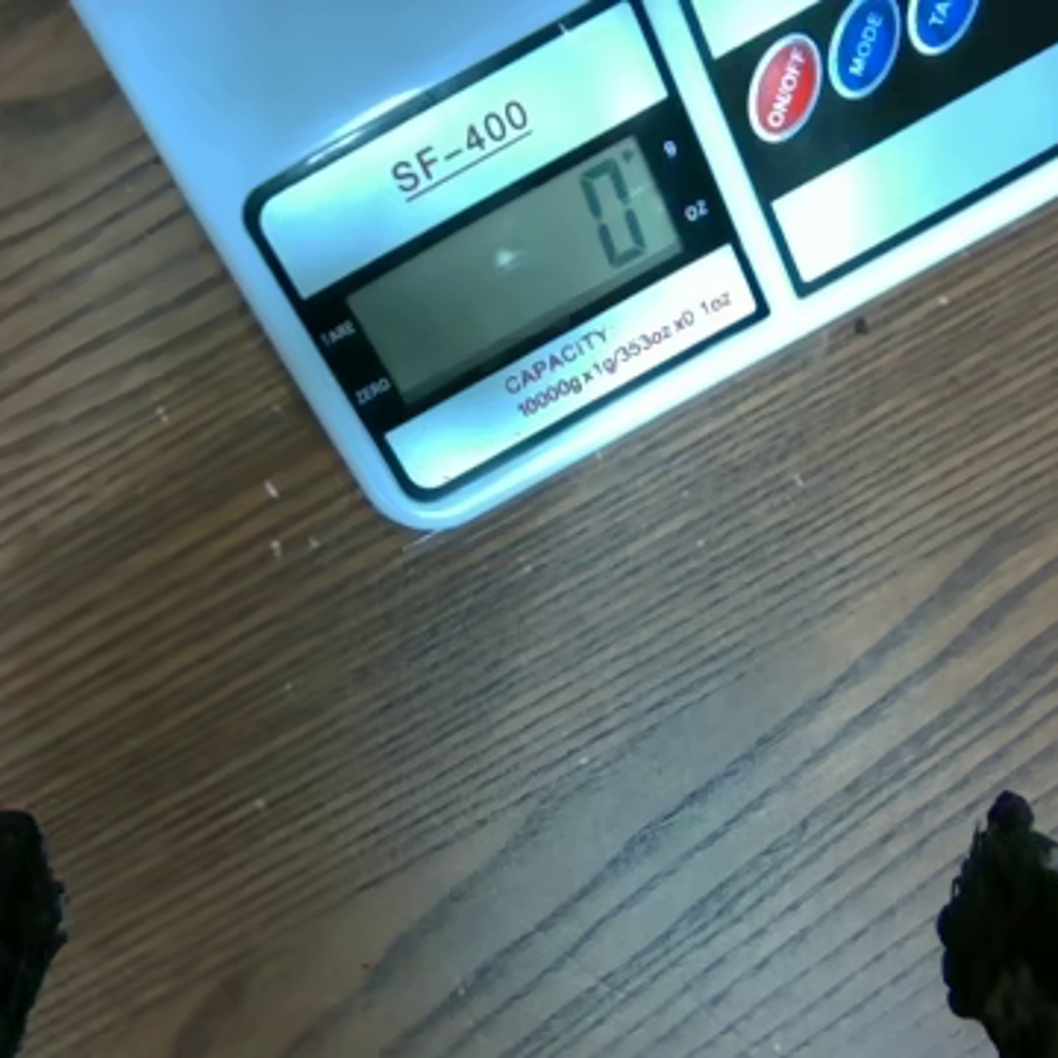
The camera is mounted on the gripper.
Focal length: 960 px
longest dimension the display located at [504, 280]
Give it in cm. Number only.
Answer:
5.1
Measure the straight-line distance from the scale located at [542, 201] to the display located at [504, 280]. Give it in cm. Number only.
Answer:
1.3
I'm curious how wide the display located at [504, 280] is. Give it in cm. Number only.
Answer:
2.0
